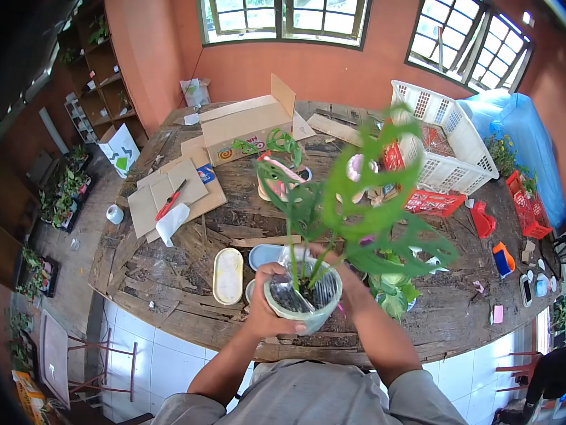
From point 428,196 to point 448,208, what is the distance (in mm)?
139

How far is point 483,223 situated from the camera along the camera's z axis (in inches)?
25.21

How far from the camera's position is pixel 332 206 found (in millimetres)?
219

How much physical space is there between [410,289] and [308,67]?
197.2 centimetres

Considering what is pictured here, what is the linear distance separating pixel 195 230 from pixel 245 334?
1.528 ft

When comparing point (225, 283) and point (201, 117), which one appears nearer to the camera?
point (225, 283)

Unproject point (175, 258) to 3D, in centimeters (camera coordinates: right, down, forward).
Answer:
(-35.6, 14.7, 64.0)

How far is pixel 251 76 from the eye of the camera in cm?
195.7

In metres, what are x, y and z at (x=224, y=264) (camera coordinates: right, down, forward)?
(-0.174, 0.153, 0.615)

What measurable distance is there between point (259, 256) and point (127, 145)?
1.654 metres

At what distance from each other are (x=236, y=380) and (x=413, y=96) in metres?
1.113

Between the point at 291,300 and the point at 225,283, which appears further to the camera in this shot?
the point at 225,283

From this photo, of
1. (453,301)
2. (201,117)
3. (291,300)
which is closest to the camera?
(291,300)

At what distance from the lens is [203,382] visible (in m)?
0.274

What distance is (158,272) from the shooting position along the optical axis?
61.4 cm

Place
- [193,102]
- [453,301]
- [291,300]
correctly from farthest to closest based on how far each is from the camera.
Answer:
[193,102], [453,301], [291,300]

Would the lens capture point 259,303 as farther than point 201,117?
No

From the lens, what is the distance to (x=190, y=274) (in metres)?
0.614

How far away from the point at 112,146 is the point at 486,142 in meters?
2.484

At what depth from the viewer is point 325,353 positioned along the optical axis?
1.646 feet

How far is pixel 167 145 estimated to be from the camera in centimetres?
91.9

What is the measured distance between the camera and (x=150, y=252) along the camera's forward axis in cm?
65.0

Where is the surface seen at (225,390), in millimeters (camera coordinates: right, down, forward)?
(-107, 308, 276)
